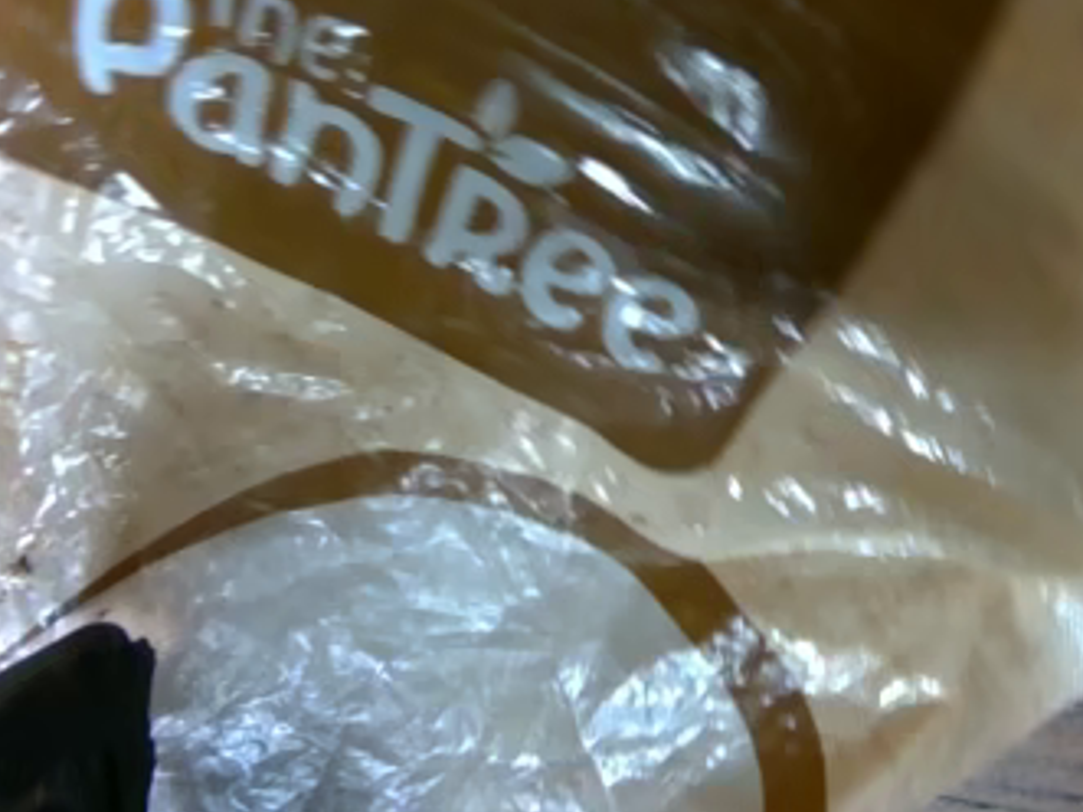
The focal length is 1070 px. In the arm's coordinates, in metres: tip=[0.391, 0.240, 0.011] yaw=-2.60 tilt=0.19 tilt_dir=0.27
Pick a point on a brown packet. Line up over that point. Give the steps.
Brown packet: at (665, 263)
Where the gripper would land: (712, 623)
Error right in the picture ≈ -0.005 m
Error up in the picture ≈ 0.036 m
Picture right, in the arm's axes = (cos(yaw), sin(yaw)) = (cos(-2.60), sin(-2.60)) = (-0.857, -0.516)
Picture up, in the arm's axes = (-sin(yaw), cos(yaw)) = (0.516, -0.857)
Move = error right × picture right + error up × picture up = -0.005 × (-0.857, -0.516) + 0.036 × (0.516, -0.857) = (0.023, -0.028) m
Goal = tip + move = (0.391, 0.240) + (0.023, -0.028) = (0.414, 0.212) m
Length of the move = √(0.023² + (-0.028)²) = 0.036 m
Lined up before moving (within 0.02 m)? 0.036 ≥ 0.02, so no
